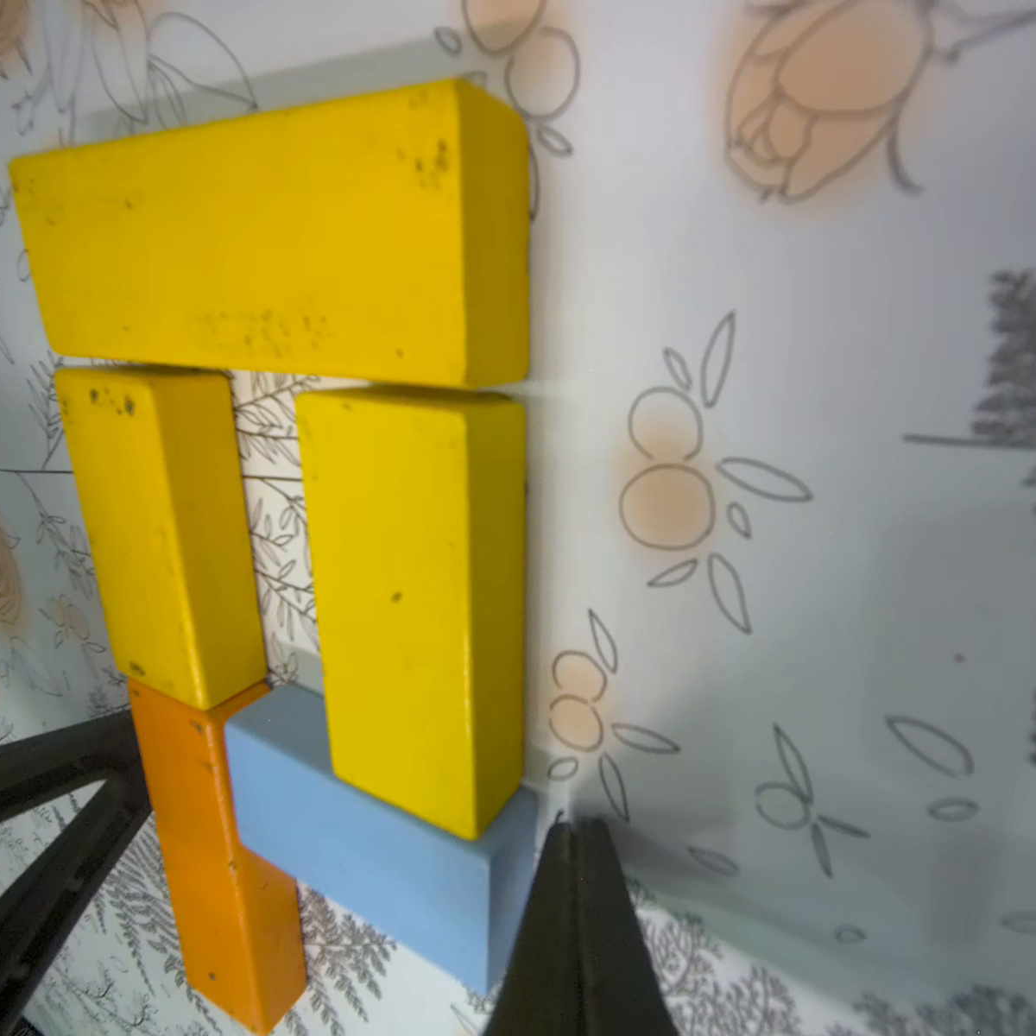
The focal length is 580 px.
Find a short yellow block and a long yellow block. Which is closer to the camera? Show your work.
Short yellow block: pixel (148, 419), depth ≈ 9.7 cm
Long yellow block: pixel (310, 239), depth ≈ 7.4 cm
Comparison: 7.4 < 9.7
Closer: long yellow block
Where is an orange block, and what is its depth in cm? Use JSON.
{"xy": [229, 890], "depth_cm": 12.7}
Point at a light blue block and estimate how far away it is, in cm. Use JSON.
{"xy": [431, 887], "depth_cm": 9.3}
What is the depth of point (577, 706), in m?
0.092
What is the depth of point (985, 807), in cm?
6.9
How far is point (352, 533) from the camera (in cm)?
8.2
